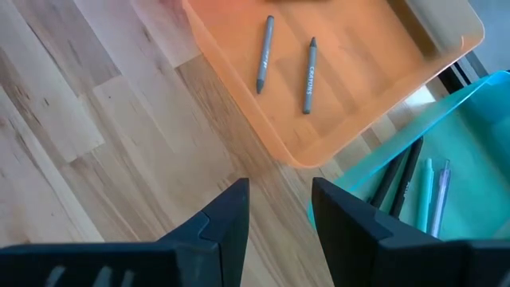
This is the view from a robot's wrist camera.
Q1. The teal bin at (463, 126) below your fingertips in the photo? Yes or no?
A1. No.

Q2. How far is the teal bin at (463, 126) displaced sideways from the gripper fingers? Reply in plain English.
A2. Probably 24.6 centimeters to the right.

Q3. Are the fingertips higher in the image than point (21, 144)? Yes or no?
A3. No.

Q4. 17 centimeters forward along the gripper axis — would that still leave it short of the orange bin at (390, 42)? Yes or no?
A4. Yes.

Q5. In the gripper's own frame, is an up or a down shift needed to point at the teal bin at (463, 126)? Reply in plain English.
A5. Move down.

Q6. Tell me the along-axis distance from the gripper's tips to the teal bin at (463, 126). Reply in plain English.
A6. Approx. 21.4 centimeters.

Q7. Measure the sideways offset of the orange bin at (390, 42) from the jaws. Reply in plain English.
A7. My estimate is 15.2 centimeters to the right.

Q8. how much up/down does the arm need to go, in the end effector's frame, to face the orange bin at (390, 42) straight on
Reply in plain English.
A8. Should be 6.2 centimeters up.

